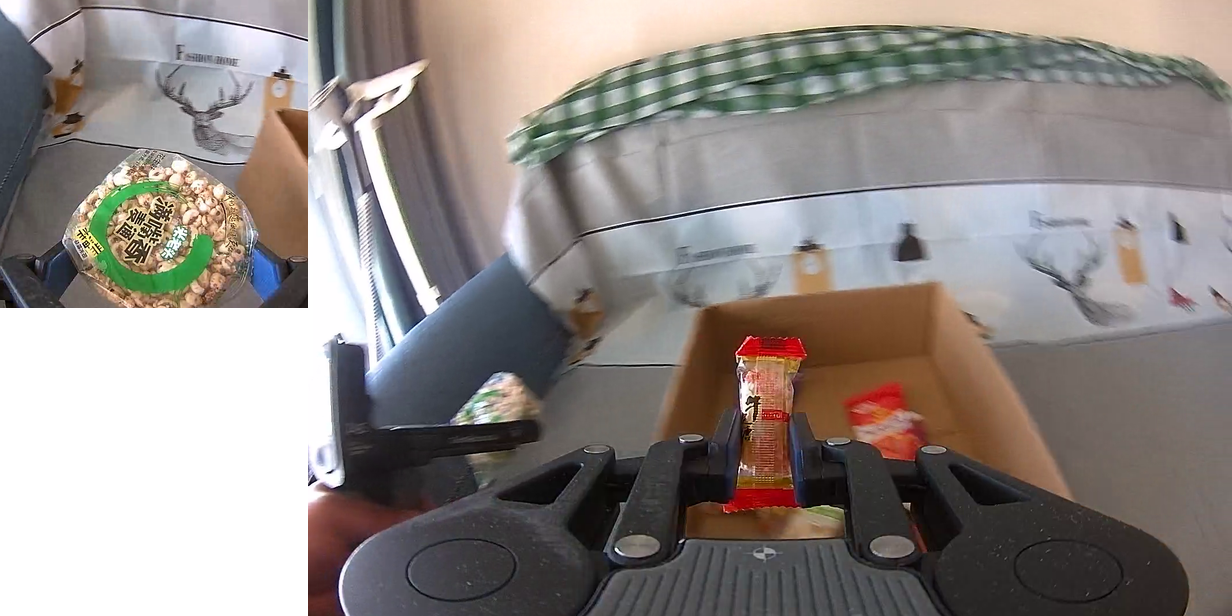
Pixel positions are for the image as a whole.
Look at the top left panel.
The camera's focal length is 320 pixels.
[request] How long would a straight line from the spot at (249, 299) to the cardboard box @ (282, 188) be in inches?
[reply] About 4.7 inches.
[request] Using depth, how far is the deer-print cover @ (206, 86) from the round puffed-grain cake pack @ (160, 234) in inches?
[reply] 19.6 inches
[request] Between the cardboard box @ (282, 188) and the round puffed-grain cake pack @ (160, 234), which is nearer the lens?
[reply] Looks like the round puffed-grain cake pack.
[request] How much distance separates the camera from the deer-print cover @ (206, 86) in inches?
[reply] I'd say 23.3 inches.
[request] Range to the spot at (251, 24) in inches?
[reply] It's 21.6 inches away.
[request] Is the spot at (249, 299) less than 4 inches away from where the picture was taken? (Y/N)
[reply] N.
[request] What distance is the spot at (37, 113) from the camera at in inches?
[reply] 17.9 inches, roughly.
